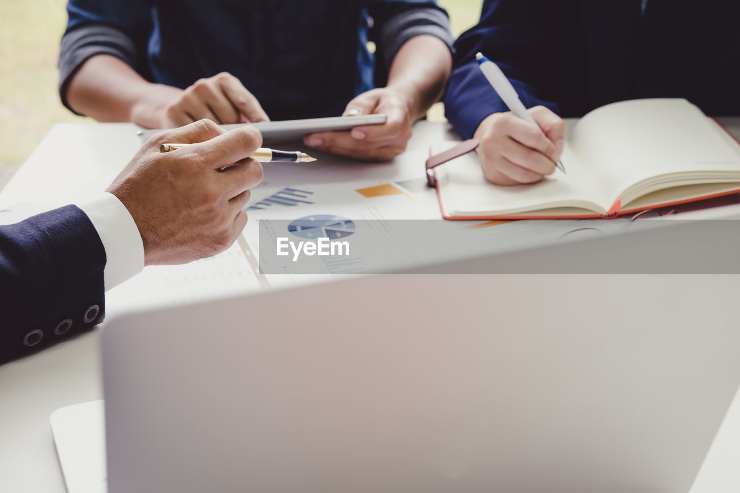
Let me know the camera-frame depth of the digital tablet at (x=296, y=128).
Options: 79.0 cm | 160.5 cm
79.0 cm
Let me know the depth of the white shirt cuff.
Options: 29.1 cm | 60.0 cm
60.0 cm
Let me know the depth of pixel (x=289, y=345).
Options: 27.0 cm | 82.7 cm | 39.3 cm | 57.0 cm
39.3 cm
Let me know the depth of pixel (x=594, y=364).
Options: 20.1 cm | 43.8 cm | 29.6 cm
43.8 cm
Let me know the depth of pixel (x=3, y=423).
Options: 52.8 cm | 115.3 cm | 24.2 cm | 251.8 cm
52.8 cm
